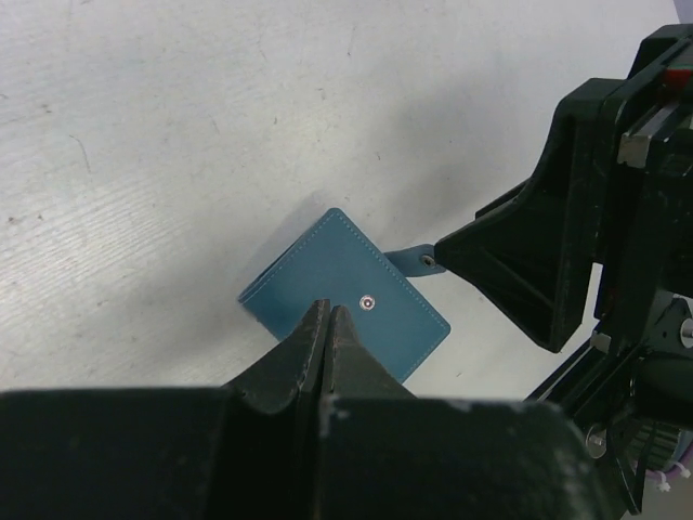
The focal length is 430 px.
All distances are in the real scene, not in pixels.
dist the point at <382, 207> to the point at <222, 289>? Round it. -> 0.12 meters
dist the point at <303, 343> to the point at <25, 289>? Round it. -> 0.17 meters
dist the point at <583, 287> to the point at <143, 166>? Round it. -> 0.21 meters
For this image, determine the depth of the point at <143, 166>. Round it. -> 0.22 meters
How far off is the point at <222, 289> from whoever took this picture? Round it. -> 0.24 meters
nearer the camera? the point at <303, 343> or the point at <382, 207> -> the point at <303, 343>
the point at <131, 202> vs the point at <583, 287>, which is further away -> the point at <131, 202>
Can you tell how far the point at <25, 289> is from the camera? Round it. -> 0.20 meters
